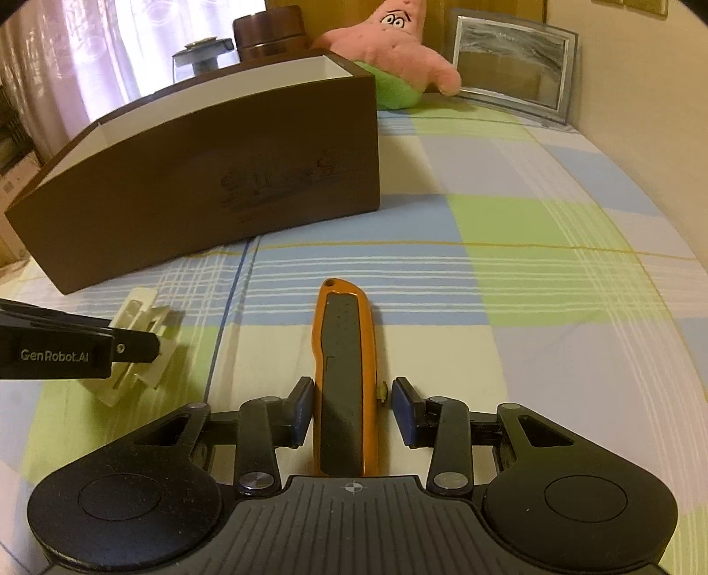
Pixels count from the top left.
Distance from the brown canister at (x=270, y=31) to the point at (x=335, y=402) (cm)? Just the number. 49.9
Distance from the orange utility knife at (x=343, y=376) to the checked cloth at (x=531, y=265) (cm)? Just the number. 17.2
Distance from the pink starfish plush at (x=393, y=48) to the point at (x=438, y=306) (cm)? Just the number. 39.1
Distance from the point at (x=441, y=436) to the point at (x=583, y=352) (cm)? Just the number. 15.7
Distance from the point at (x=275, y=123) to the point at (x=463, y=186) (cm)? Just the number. 18.6
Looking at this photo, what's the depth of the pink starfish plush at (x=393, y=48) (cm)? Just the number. 35.7
